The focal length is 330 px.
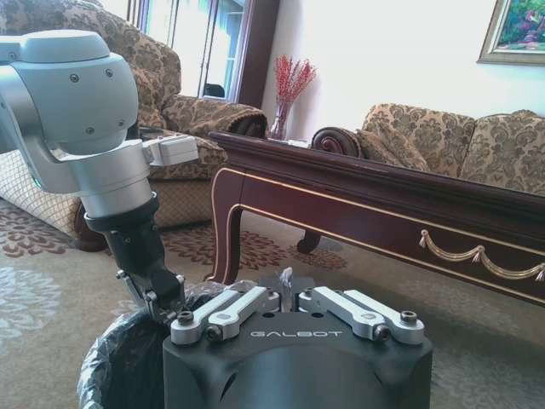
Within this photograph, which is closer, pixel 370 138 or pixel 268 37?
pixel 370 138

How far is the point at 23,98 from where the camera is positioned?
0.23m

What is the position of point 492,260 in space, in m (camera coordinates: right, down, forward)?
(0.459, 0.110, 0.674)

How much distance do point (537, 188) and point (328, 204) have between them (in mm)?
1854

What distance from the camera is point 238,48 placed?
292.9cm

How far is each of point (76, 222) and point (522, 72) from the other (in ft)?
9.28

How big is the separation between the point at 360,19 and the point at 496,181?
1717 mm

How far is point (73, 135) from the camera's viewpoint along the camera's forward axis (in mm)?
260

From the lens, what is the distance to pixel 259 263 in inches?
54.86

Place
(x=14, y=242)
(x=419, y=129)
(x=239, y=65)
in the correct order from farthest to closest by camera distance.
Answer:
(x=239, y=65)
(x=419, y=129)
(x=14, y=242)

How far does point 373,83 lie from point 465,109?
28.82 inches

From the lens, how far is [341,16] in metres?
2.85

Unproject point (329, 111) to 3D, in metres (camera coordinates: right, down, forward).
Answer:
(0.543, -0.851, 2.974)

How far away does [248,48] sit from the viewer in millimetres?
2918

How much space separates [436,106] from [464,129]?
1.341ft

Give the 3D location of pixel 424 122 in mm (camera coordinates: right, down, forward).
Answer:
(1099, -592, 2330)

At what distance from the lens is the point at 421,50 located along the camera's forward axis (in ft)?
8.43

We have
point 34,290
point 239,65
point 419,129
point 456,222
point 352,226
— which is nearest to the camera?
point 456,222

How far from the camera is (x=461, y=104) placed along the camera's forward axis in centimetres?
246.0

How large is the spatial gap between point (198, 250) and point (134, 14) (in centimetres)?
321.4

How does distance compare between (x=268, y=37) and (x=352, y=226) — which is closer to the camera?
(x=352, y=226)

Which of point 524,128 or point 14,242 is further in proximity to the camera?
point 524,128

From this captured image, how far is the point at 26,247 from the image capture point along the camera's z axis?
1.12 m
